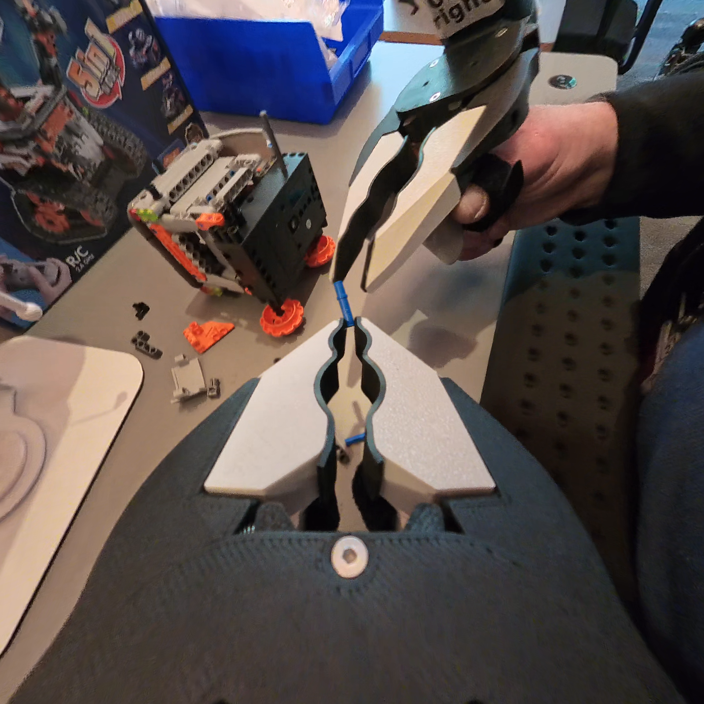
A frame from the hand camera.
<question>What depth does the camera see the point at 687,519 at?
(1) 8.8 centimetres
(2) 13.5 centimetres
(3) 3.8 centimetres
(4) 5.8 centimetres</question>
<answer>2</answer>
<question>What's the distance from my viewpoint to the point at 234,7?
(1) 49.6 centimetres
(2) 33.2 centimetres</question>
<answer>2</answer>
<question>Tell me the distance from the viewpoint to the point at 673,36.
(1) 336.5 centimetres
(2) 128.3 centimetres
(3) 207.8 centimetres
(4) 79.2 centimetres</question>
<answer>3</answer>
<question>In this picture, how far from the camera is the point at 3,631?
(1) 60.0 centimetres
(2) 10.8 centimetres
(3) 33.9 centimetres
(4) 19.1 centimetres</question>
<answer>4</answer>
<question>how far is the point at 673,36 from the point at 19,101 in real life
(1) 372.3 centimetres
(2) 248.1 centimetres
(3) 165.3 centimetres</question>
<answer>1</answer>
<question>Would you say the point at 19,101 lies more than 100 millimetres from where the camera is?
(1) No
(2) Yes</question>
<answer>2</answer>
